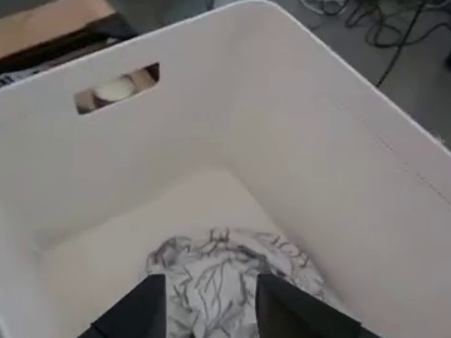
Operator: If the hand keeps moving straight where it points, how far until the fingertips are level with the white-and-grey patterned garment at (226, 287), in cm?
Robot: 22.9 centimeters
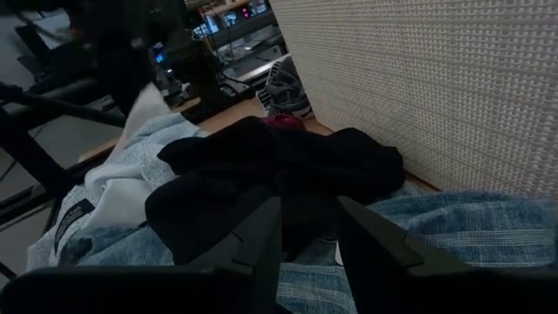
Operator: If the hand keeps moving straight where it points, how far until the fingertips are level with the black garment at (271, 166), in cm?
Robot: 10.6 centimeters
